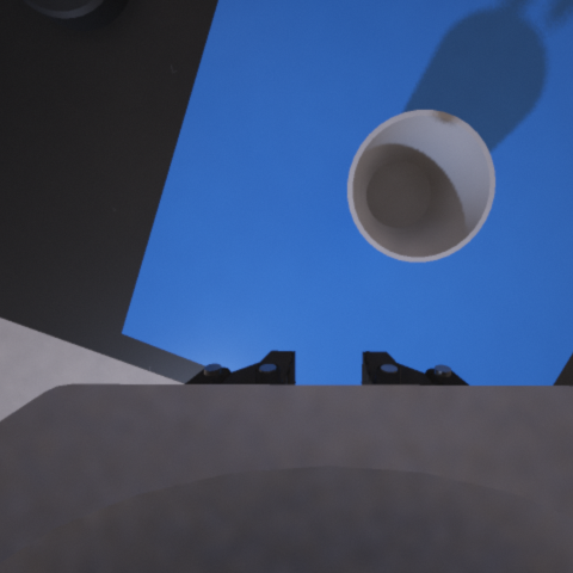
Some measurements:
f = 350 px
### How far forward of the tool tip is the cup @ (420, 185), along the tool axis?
The cup @ (420, 185) is 190 millimetres ahead.

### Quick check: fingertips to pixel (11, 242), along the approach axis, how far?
212 millimetres forward.

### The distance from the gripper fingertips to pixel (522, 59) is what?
291 millimetres from the fingertips.

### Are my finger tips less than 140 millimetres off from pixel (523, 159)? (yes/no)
no

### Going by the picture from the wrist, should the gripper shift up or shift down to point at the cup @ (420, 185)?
Direction: up.

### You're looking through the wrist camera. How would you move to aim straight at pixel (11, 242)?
Just 285 millimetres to the left and 19 millimetres up.

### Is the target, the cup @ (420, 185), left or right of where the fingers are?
Right, I think.

